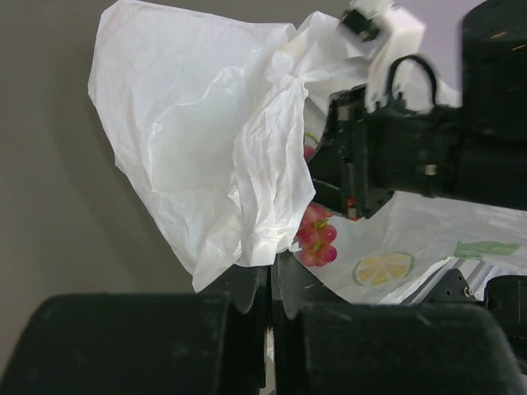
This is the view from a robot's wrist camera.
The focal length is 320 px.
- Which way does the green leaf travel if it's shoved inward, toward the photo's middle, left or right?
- Left.
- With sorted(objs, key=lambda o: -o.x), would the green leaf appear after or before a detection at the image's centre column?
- Before.
